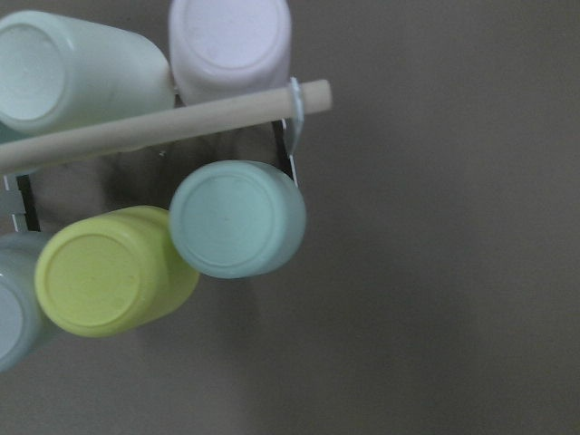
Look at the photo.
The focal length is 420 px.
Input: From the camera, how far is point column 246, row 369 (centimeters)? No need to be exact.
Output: That's 31 cm.
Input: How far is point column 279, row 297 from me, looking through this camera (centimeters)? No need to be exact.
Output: 31 cm from the camera.
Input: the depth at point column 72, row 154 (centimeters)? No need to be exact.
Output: Somewhere near 16 cm.
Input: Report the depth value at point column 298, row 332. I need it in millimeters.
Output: Somewhere near 307 mm.
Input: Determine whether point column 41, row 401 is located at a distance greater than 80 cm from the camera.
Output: No.
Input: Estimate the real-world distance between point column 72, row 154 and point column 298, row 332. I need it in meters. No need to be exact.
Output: I'd say 0.20 m.
